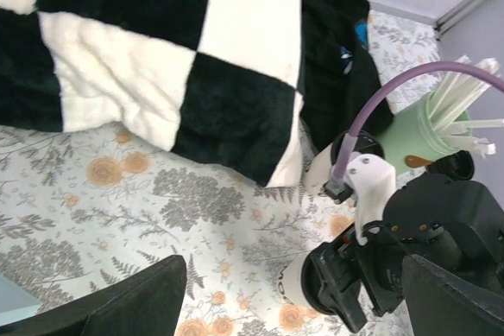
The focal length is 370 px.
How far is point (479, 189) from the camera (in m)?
0.236
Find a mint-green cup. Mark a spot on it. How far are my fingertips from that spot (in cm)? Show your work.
Where the fingertips would meet: pixel (295, 258), depth ≈ 14.9 cm
Mint-green cup: pixel (410, 138), depth ≈ 60.8 cm
Ahead = object depth − fingertip depth = 60.8 − 14.9 = 45.9 cm
Right of the fingertips ≈ 18.1 cm
Down from the fingertips ≈ -13.8 cm
Straight-line distance = √(ahead² + right² + down²) = √(45.9² + 18.1² + (-13.8)²) = 51.2 cm
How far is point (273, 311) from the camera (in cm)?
54.7
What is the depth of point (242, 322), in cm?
52.1
